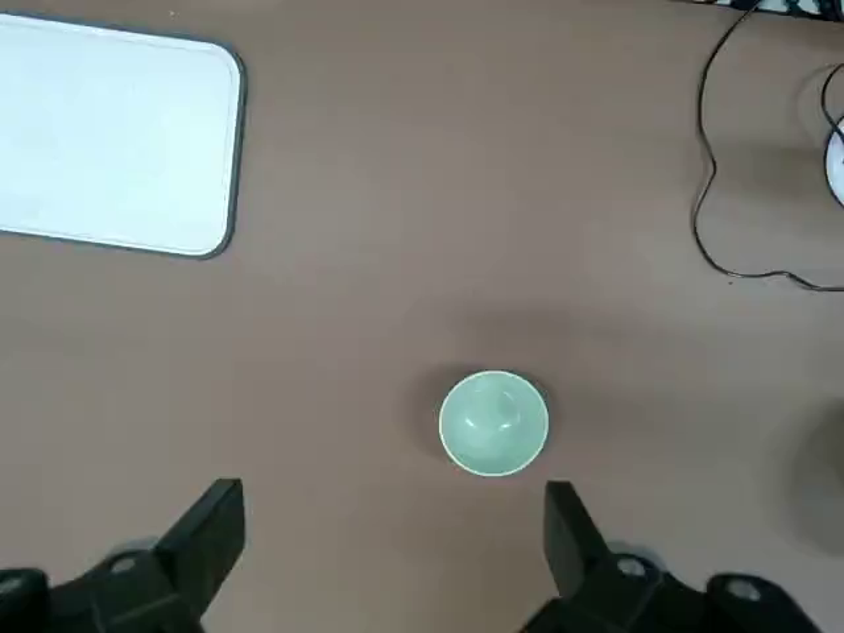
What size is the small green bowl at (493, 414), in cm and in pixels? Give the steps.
Actual size ≈ 12.1 cm
Edges: (439, 423), (547, 423)
Size in the image = 547 − 439 = 108 px
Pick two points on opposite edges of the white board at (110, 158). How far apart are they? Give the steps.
Actual size ≈ 23.9 cm
Edges: (99, 242), (128, 32)
Size in the image = √((128 − 99)² + (242 − 32)²) = 212 px
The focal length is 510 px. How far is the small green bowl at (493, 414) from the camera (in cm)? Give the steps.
Depth = focal length × actual size ÷ size in the image = 510 × 12.1 ÷ 108 = 57.1 cm
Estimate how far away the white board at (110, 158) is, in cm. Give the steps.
Depth = focal length × actual size ÷ size in the image = 510 × 23.9 ÷ 212 = 57.5 cm
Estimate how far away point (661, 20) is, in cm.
56.4
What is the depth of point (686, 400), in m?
0.610
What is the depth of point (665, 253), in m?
0.592
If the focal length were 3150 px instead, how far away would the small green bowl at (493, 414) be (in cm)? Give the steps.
Depth = focal length × actual size ÷ size in the image = 3150 × 12.1 ÷ 108 = 352.9 cm
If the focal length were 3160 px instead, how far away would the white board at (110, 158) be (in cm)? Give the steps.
Depth = focal length × actual size ÷ size in the image = 3160 × 23.9 ÷ 212 = 356.2 cm
